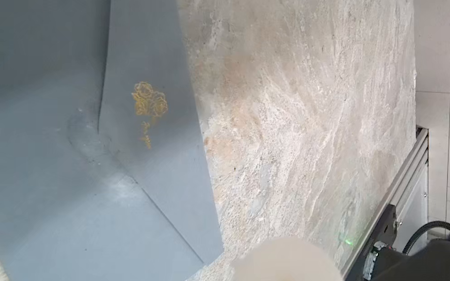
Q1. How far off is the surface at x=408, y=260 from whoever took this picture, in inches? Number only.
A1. 4.1

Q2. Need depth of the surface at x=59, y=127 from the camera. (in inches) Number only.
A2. 6.1

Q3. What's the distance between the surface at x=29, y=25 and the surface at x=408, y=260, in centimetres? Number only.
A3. 17.6

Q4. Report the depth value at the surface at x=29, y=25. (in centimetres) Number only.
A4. 14.2

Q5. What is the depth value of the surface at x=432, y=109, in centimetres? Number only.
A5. 56.0

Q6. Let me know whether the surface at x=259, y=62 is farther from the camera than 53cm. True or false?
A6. false

